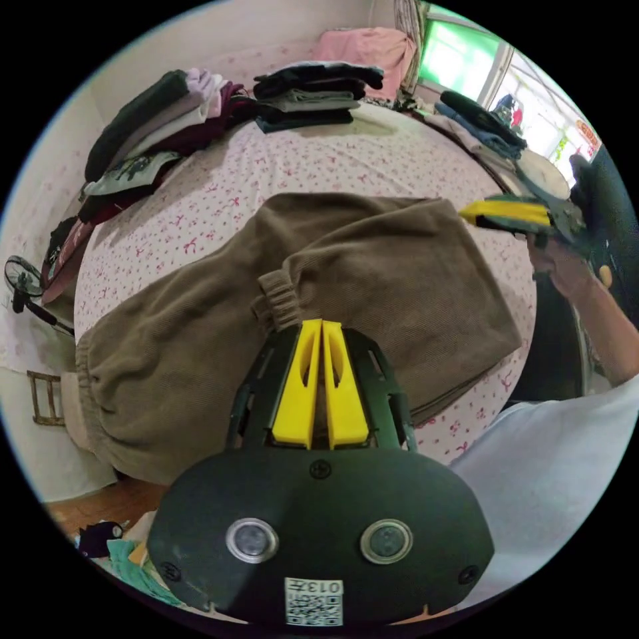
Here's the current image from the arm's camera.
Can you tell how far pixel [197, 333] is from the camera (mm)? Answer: 172 mm
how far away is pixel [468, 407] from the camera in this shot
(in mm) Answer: 177 mm
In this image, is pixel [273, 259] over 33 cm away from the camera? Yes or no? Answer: no
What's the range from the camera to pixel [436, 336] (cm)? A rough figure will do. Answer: 18 cm
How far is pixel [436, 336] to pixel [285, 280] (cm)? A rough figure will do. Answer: 16 cm
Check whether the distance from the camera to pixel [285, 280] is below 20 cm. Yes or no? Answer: yes
